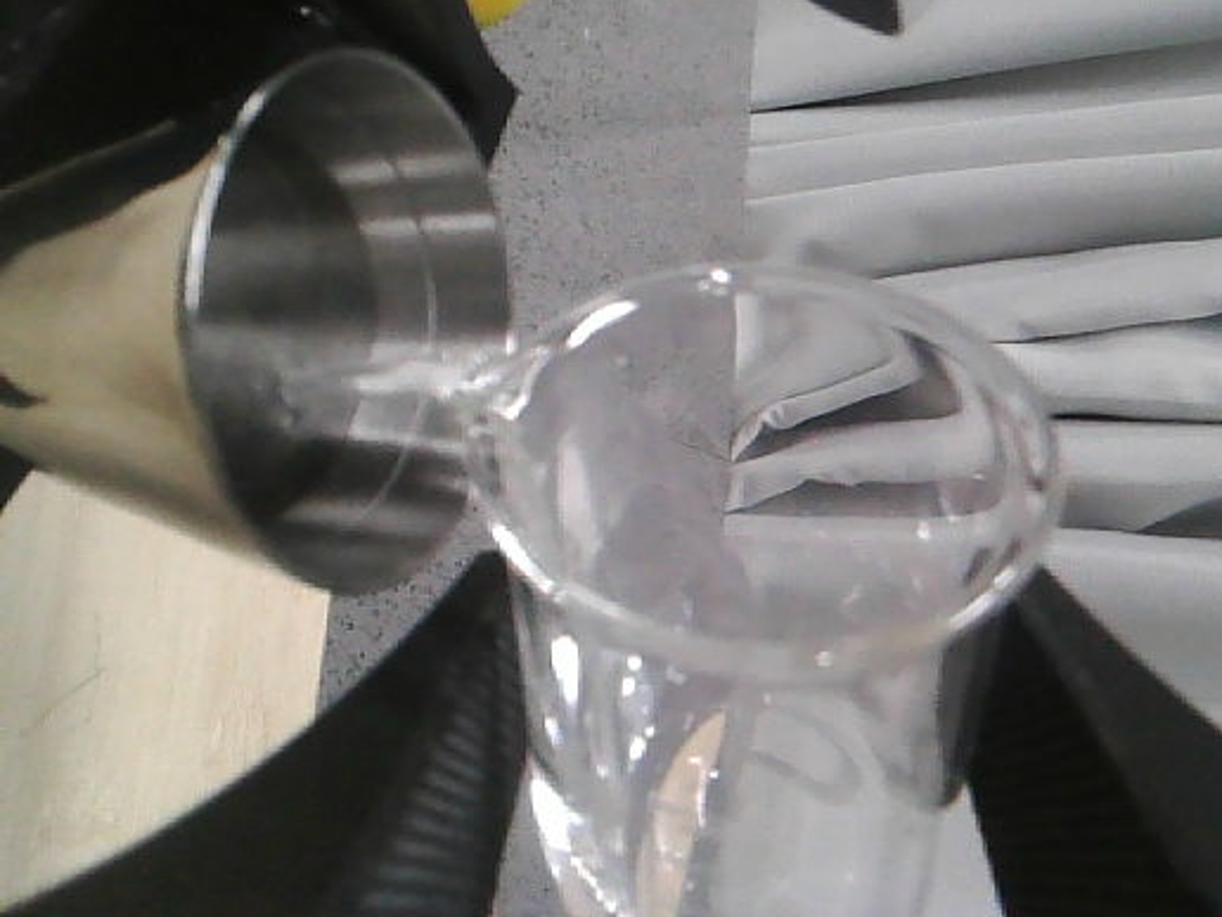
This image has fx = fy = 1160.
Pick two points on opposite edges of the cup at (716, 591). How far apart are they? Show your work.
Real size ~ 4.4 cm
Opposite edges: (517, 591), (1014, 591)
Apparent size = 1014 - 517 = 497 px
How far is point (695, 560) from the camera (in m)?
0.123
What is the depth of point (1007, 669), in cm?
10.2
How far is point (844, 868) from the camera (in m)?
0.111
